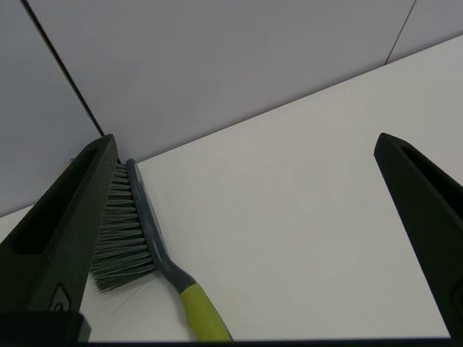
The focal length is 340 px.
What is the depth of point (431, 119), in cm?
42.9
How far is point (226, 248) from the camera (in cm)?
36.2
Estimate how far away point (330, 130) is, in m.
0.431
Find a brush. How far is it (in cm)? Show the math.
Location: (131, 253)
Opposite edges: (101, 292), (168, 255)
Span in pixels = sqrt((168 - 101)^2 + (292 - 255)^2) = 77 px
Real span: about 7.3 cm
Distance from the camera = focal length * real span / span in pixels = 340 * 7.3 / 77 = 32.2 cm
